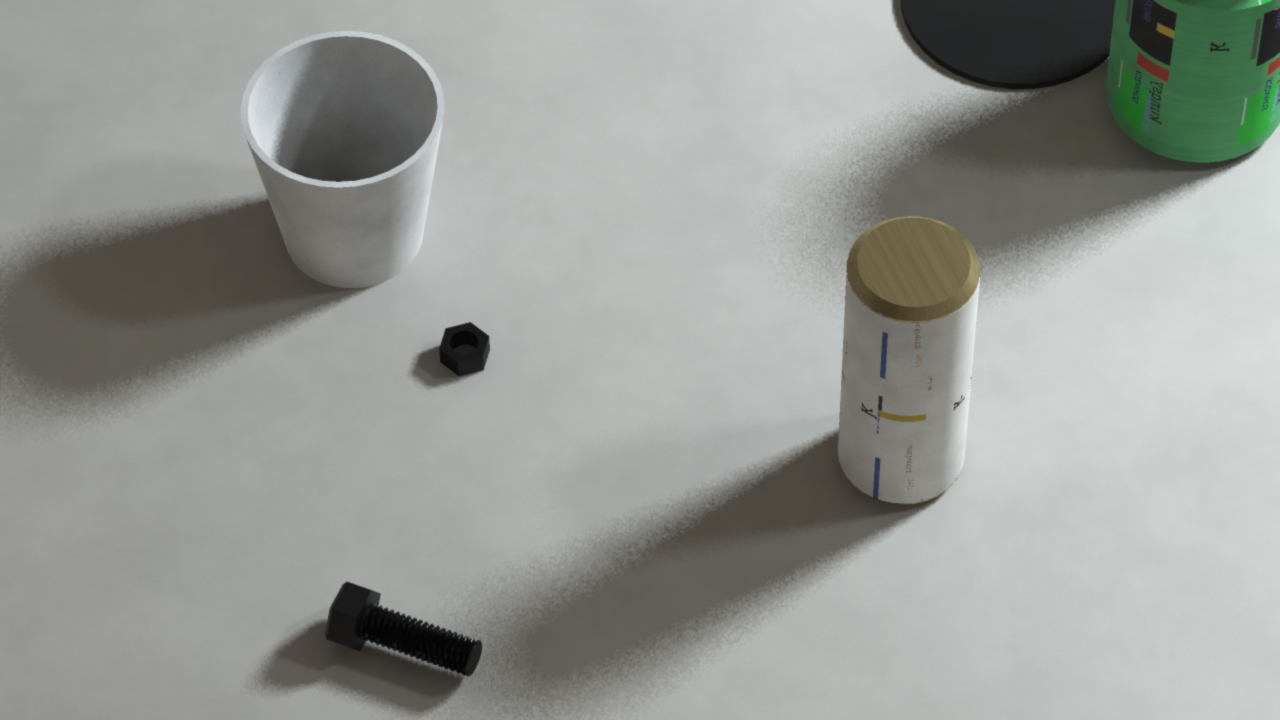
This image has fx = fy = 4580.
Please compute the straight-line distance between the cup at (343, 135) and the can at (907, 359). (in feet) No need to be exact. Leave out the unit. 1
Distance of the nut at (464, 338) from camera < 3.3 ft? No.
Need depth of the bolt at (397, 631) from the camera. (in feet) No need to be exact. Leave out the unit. 6
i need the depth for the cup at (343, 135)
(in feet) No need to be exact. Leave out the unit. 7
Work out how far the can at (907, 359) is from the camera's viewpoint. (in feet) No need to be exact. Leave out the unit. 6
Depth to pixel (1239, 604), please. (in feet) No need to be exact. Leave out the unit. 6
